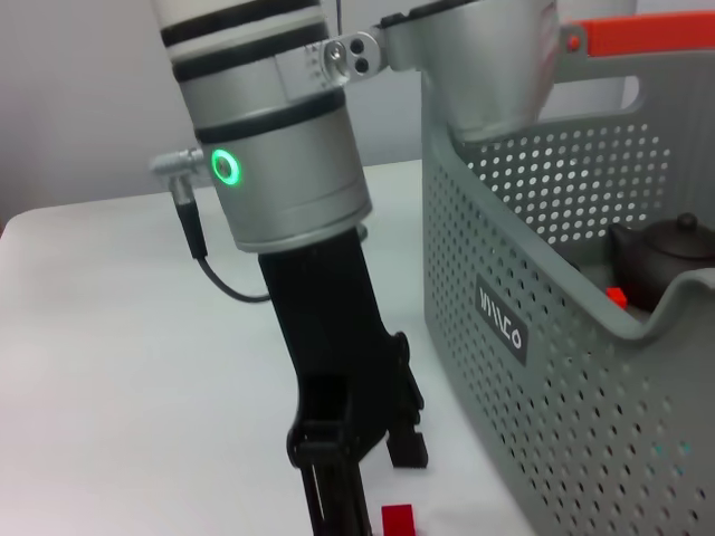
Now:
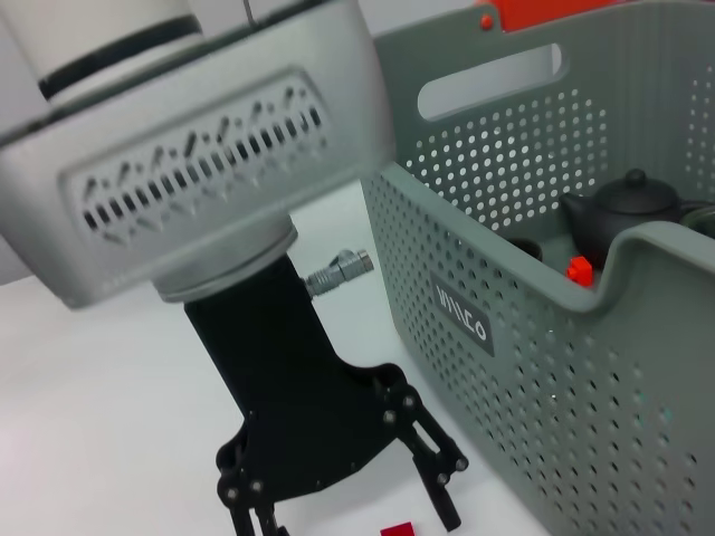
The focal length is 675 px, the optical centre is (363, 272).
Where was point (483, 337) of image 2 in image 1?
[517, 346]
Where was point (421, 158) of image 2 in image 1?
[483, 162]
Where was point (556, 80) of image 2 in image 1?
[630, 112]
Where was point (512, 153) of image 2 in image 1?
[571, 174]
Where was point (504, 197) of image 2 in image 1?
[554, 215]
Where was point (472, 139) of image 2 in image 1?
[535, 153]
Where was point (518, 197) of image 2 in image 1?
[568, 218]
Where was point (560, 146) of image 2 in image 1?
[619, 177]
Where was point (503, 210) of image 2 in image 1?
[550, 228]
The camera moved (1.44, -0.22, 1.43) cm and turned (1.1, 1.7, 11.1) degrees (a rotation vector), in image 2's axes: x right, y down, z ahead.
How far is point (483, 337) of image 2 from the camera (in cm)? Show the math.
Same point in image 1: (517, 346)
Lens distortion: small
With the camera's turn undone = (517, 346) rotated by (-1.1, -1.7, -11.1) degrees = (509, 330)
Parallax in x = 509 - 483 = 26 px
Pixels from centre = 509 - 363 = 146 px
Depth = (focal length * move right - pixels from centre * move ahead) / parallax = (675 * 1.44 - 146 * 1.43) / 26 = (972 - 208.78) / 26 = 763.22 / 26 = 29.4 cm
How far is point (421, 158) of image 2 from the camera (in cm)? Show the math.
Same point in image 1: (483, 162)
Lens distortion: small
With the camera's turn undone = (483, 162) rotated by (-1.1, -1.7, -11.1) degrees = (440, 157)
Parallax in x = 440 - 421 = 19 px
Pixels from centre = 440 - 363 = 77 px
Depth = (focal length * move right - pixels from centre * move ahead) / parallax = (675 * 1.44 - 77 * 1.43) / 19 = (972 - 110.11) / 19 = 861.89 / 19 = 45.4 cm
